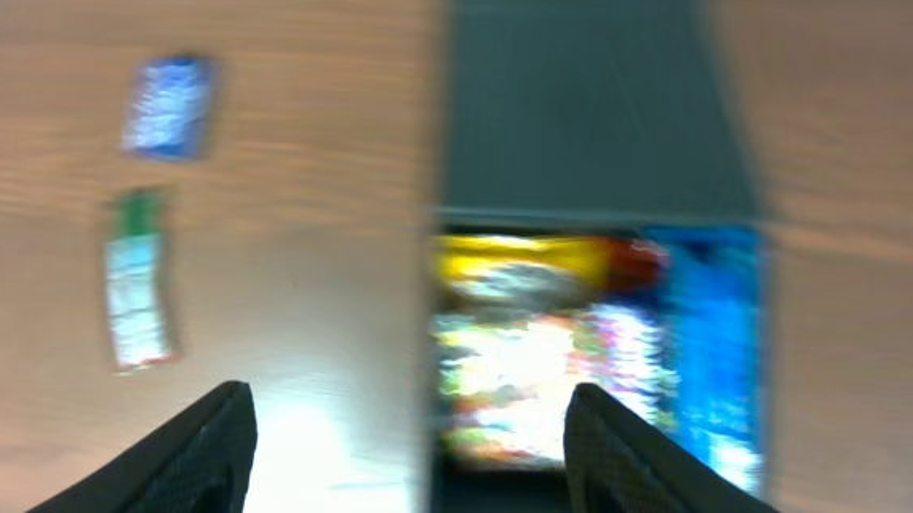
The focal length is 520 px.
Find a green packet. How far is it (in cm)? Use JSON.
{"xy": [136, 318], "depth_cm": 41.3}
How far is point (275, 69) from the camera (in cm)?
41.5
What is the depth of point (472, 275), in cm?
35.7
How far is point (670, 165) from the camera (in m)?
0.323
